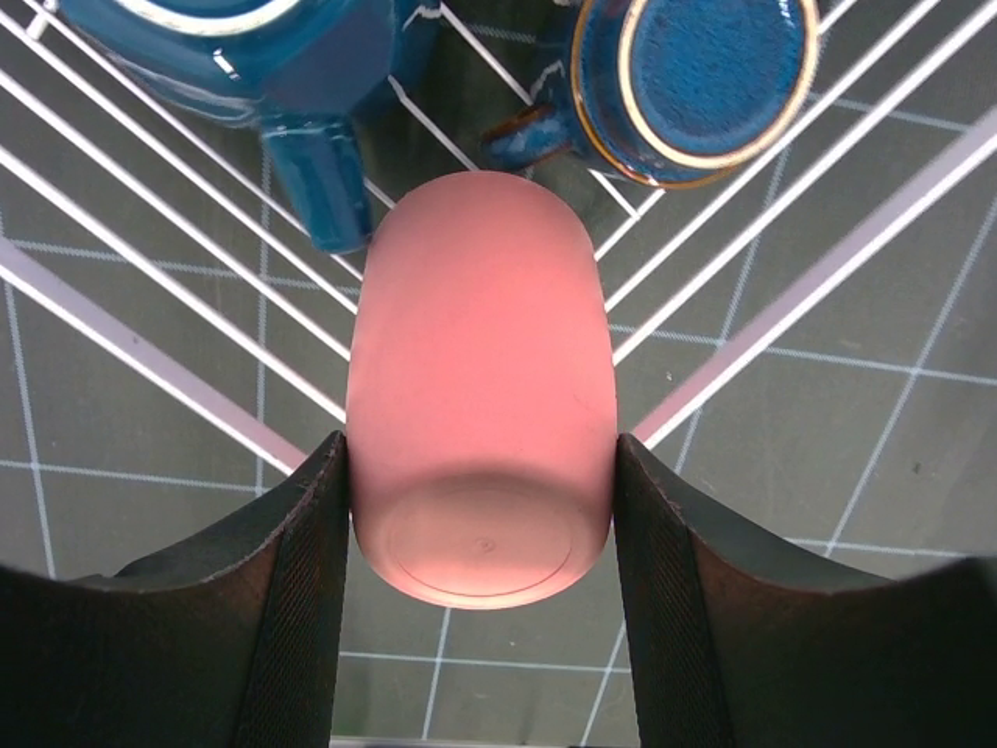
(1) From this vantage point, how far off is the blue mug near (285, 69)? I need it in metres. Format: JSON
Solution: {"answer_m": 0.114}
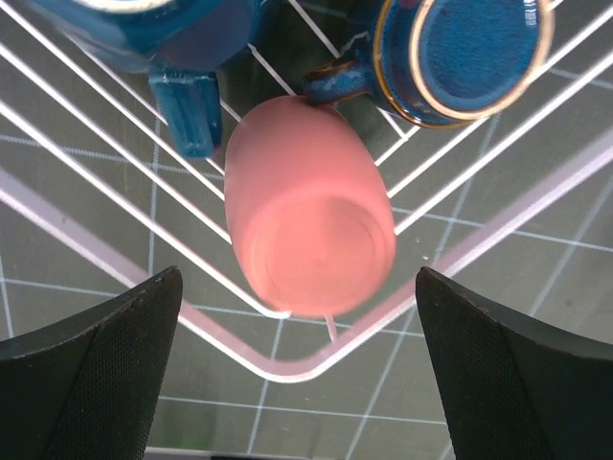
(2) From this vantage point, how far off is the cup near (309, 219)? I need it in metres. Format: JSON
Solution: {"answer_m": 0.122}
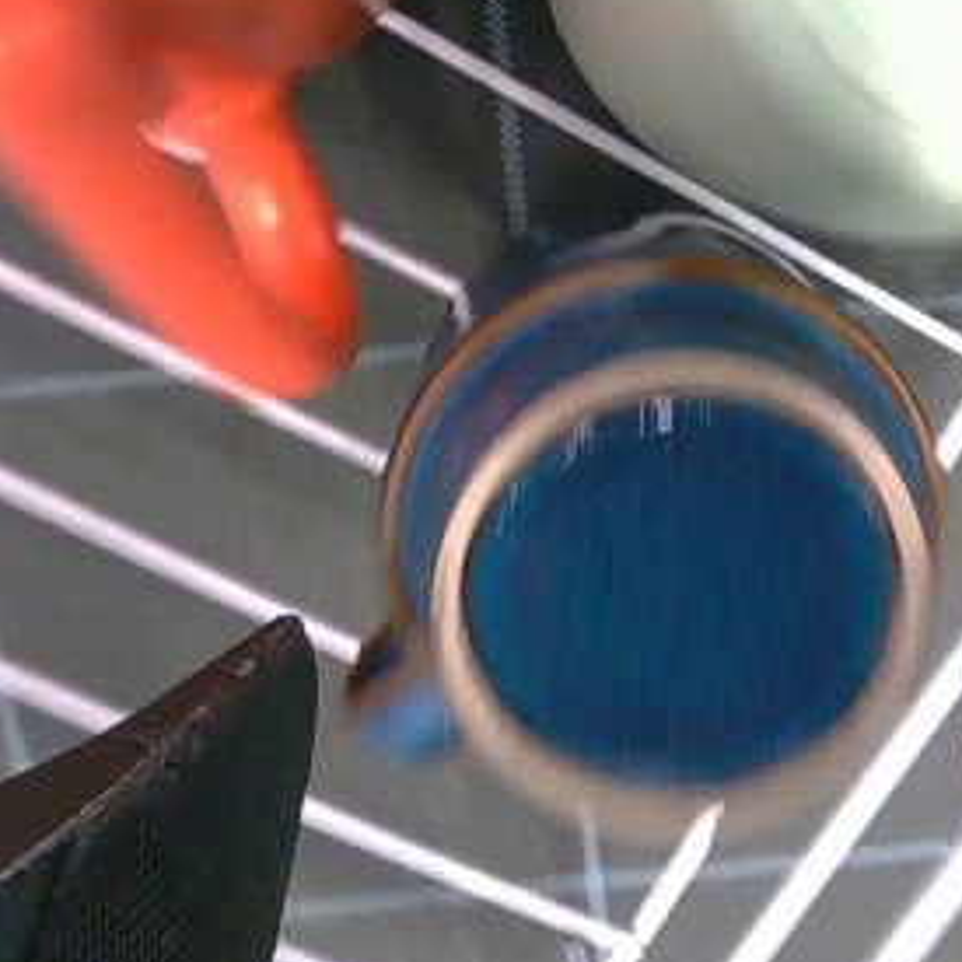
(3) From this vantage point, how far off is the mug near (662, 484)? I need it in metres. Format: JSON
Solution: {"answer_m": 0.130}
